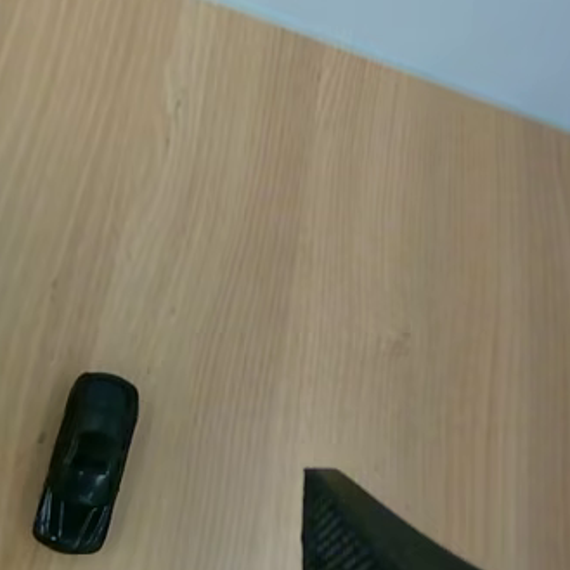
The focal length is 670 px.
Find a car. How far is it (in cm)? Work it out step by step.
Location: (87, 463)
Endpoints: (64, 553), (110, 375)
Span in pixels = √((110 − 64)² + (553 − 375)²) = 184 px
True span ≈ 6.7 cm
Distance from the camera = focal length × true span / span in pixels = 670 × 6.7 / 184 = 24.4 cm
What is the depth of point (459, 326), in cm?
33.7
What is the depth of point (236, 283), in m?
0.313
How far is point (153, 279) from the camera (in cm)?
30.2
